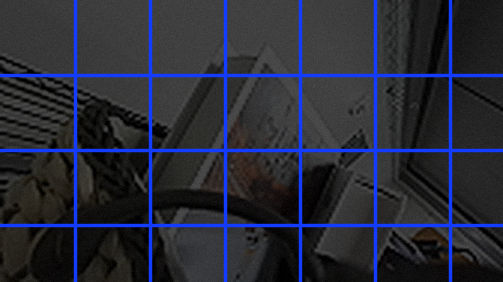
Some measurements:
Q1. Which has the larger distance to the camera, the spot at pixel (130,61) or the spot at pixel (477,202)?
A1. the spot at pixel (477,202)

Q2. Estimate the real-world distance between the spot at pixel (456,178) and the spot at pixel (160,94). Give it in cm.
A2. 327.8 centimeters

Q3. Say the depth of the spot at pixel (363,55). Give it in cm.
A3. 111.3 centimeters

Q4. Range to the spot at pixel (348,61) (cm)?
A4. 107.4 centimeters

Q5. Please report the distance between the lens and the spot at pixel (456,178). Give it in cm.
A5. 282.5 centimeters

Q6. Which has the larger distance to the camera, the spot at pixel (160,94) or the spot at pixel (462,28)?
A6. the spot at pixel (462,28)

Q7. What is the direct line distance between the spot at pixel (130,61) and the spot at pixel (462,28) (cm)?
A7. 160.3 centimeters

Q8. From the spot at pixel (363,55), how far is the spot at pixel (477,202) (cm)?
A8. 278.5 centimeters

